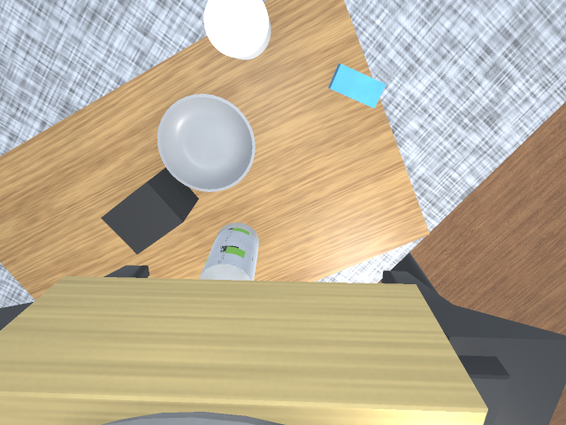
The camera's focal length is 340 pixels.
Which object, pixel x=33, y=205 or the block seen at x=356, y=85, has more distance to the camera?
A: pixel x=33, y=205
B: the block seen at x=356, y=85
A
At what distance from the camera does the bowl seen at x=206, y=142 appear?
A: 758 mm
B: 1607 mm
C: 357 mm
C
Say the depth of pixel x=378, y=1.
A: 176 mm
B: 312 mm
B
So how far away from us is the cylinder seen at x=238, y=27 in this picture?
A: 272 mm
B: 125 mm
A
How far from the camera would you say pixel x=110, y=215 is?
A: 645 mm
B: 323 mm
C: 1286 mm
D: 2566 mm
B
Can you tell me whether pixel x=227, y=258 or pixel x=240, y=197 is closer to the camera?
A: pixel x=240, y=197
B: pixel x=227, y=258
B
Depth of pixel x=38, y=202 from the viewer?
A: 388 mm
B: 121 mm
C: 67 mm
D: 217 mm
A
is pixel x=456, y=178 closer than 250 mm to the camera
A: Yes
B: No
B
